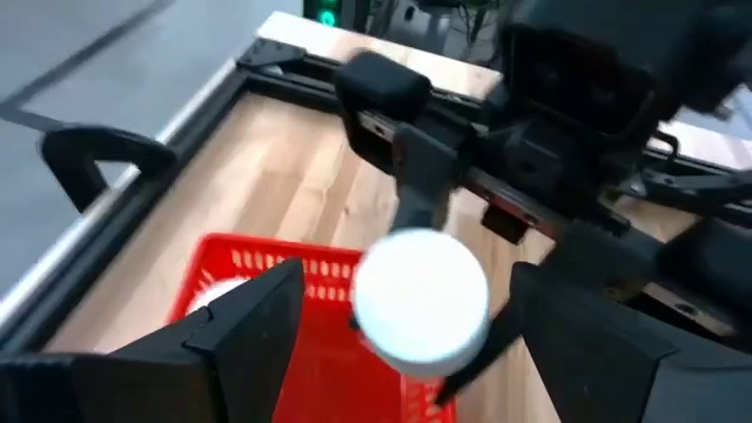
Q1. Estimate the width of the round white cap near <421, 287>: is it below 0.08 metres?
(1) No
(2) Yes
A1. (2) Yes

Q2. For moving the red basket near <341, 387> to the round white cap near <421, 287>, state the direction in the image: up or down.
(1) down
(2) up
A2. (2) up

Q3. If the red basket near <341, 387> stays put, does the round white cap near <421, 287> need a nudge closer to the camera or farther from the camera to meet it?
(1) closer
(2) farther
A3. (2) farther

